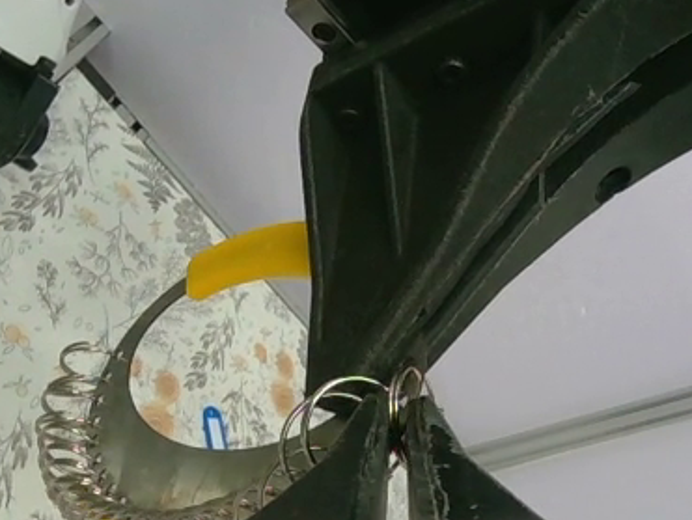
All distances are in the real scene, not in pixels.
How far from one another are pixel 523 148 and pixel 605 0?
0.031 meters

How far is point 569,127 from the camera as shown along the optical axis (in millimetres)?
153

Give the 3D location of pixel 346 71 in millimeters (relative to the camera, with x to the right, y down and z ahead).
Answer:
(0, -44, 178)

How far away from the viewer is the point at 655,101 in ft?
0.504

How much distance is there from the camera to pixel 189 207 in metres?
0.759

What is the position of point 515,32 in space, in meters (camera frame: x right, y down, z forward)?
(0.037, -0.049, 0.159)

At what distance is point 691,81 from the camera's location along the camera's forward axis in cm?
15.1

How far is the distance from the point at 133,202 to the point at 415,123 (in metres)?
0.562

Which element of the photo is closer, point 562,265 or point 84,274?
point 84,274

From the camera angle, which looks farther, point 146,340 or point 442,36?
point 146,340

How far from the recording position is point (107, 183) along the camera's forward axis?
0.676 meters

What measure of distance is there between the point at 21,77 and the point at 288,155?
388 mm

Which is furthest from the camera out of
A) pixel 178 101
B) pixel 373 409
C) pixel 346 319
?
pixel 178 101

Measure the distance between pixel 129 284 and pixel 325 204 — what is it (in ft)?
1.665

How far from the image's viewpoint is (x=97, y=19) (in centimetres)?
75.2

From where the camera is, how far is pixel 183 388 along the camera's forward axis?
2.145 feet

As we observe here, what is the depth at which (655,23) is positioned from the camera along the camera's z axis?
0.465 feet

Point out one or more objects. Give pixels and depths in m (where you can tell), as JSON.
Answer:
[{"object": "blue key", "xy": [213, 422], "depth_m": 0.666}, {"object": "keyring", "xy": [122, 390]}]
